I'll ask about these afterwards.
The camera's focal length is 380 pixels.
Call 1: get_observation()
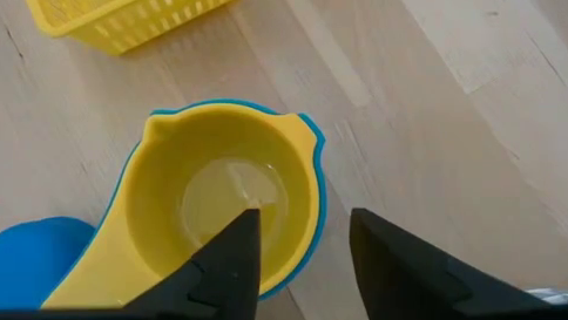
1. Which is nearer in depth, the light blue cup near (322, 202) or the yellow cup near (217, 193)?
The light blue cup.
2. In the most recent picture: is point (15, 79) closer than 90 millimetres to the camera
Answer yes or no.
No.
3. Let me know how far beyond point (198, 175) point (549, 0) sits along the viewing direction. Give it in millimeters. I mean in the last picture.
About 34 millimetres.
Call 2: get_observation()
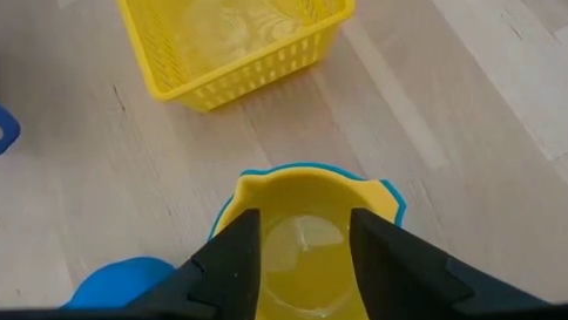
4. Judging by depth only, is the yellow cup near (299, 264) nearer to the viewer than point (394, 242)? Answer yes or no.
No.
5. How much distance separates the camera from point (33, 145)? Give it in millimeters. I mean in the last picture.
About 253 millimetres.
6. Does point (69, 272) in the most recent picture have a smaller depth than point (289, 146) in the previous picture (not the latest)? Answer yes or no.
No.
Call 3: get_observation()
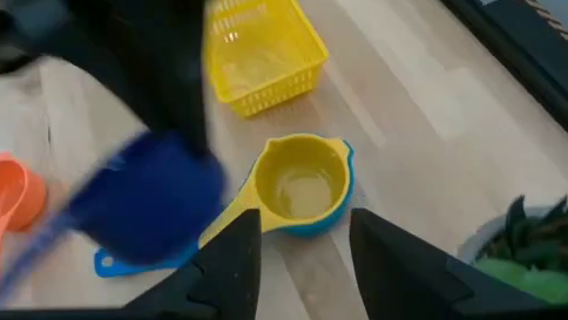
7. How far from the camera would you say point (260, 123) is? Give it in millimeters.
About 404 millimetres.
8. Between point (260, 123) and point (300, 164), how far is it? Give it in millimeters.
About 76 millimetres.
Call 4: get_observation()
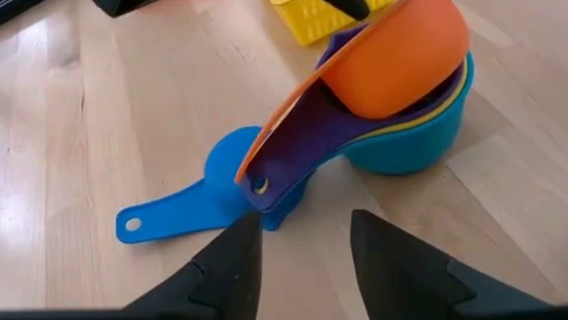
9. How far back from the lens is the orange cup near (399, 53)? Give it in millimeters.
About 164 millimetres.
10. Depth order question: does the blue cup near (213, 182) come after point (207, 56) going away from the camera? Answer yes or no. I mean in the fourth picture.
No.
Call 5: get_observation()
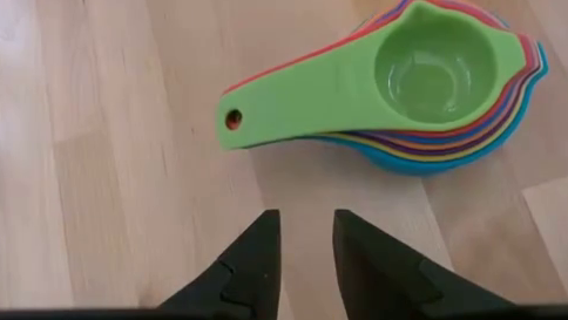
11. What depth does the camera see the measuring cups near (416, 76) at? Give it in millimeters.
About 173 millimetres.
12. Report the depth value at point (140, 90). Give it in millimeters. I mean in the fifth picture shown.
About 264 millimetres.
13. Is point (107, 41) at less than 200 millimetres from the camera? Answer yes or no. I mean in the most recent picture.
No.
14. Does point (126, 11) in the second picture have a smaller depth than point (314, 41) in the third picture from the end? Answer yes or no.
Yes.
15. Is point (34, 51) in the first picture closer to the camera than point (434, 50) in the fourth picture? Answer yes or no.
No.
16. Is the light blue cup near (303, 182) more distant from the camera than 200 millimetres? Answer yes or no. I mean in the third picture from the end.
Yes.
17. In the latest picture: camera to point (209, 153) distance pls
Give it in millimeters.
About 243 millimetres.
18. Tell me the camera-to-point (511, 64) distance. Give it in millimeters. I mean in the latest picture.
About 159 millimetres.
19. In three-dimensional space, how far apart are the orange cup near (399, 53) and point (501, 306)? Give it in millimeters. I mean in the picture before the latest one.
About 127 millimetres.
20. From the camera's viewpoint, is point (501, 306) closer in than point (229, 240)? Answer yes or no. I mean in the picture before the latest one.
Yes.
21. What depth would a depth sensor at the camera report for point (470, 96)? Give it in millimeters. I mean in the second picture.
About 229 millimetres.
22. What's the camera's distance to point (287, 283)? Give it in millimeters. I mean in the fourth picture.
About 217 millimetres.
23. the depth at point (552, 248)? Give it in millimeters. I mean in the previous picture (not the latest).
About 187 millimetres.
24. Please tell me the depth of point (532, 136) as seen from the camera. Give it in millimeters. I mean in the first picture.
About 214 millimetres.
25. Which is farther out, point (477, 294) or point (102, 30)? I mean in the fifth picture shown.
Point (102, 30).
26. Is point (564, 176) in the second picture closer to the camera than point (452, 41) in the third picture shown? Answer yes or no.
Yes.
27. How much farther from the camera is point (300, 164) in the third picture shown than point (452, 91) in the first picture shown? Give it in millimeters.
137 millimetres.
